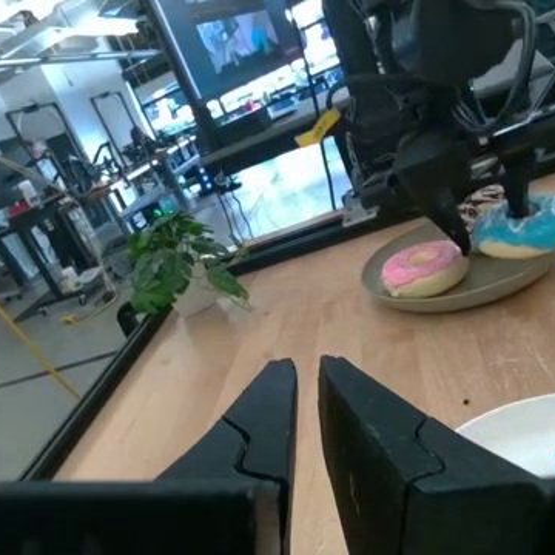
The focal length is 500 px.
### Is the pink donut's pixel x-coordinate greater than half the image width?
yes

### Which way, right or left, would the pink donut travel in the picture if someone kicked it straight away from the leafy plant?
right

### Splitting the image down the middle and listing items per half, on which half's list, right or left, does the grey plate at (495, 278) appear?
right

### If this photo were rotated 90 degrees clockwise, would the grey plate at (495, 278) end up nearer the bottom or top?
bottom

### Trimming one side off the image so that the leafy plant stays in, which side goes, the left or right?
right

